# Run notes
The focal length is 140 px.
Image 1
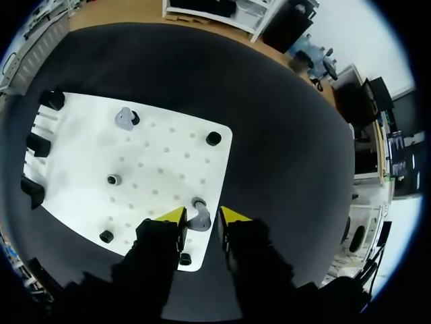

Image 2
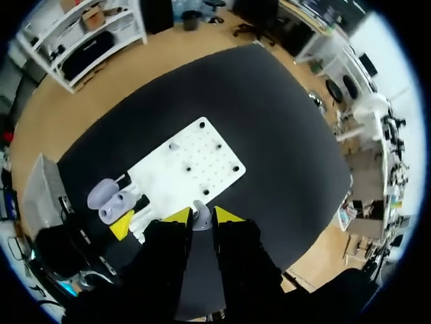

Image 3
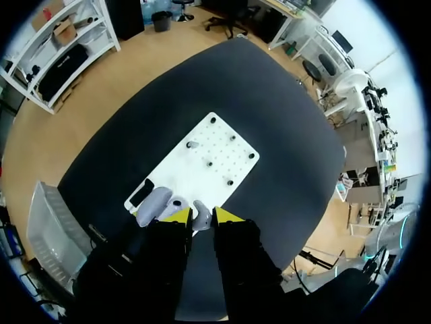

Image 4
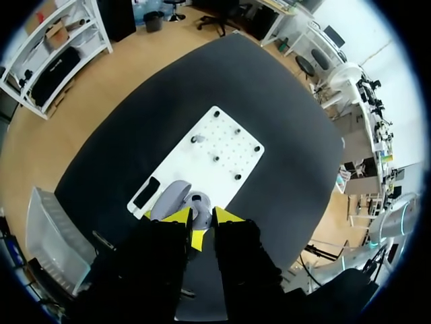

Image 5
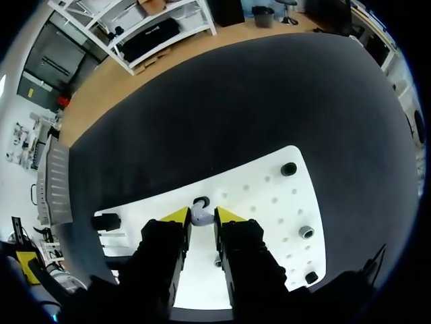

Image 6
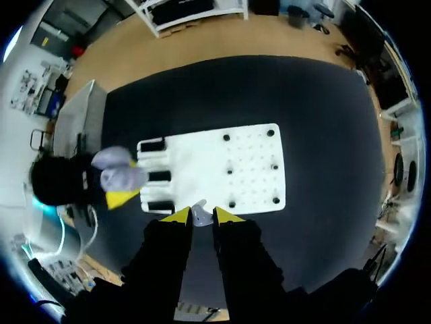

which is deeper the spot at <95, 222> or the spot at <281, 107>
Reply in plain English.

My answer is the spot at <95, 222>.

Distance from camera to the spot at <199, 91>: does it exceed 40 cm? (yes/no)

No.

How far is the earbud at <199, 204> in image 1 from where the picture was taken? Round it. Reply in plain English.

That's 11 cm.

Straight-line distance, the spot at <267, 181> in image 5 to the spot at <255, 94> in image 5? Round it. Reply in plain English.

Just about 9 cm.

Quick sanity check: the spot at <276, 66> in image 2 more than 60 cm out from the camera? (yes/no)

No.

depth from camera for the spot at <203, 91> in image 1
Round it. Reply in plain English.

It's roughly 15 cm from the lens.

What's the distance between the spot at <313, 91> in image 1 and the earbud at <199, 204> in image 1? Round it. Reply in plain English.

I get 30 cm.

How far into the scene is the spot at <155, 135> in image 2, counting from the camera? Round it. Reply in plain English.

31 cm, roughly.

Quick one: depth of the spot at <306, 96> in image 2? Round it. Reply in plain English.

Somewhere near 38 cm.

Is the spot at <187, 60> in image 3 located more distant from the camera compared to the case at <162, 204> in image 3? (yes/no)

Yes.

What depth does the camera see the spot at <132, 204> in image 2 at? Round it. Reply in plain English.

It's about 15 cm away.

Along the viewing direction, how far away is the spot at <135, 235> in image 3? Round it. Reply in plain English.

Looks like 26 cm.

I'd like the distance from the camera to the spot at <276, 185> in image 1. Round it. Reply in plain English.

Its depth is about 16 cm.

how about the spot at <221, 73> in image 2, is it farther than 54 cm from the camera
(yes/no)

No.

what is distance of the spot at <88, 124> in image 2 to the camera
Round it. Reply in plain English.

The camera is 104 cm from the spot at <88, 124> in image 2.

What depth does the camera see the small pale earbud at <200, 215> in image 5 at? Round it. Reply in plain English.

That's 9 cm.

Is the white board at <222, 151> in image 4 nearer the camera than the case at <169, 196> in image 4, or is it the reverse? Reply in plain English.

I'd say the case.

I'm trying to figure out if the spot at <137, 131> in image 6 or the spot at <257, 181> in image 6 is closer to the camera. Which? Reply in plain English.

the spot at <257, 181> in image 6

